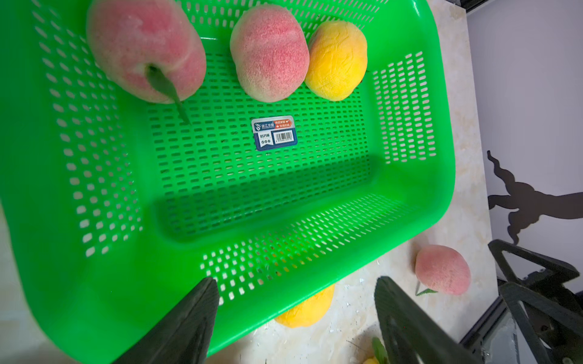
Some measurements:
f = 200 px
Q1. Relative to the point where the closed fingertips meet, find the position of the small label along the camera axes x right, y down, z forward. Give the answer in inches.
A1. (-0.9, -3.9, 5.6)

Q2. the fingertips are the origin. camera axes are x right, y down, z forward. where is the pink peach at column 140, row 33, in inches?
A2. (-3.7, -5.2, 1.1)

